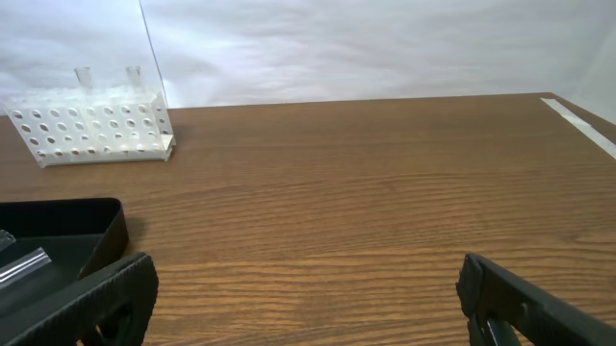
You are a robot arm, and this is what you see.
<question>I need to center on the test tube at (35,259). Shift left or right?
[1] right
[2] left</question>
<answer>[2] left</answer>
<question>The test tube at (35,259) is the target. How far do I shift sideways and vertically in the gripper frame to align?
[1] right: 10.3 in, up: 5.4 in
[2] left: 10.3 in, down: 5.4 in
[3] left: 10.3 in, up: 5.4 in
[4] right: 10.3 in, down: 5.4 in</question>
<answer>[2] left: 10.3 in, down: 5.4 in</answer>
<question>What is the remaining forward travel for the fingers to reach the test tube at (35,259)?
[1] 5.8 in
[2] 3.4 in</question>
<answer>[1] 5.8 in</answer>
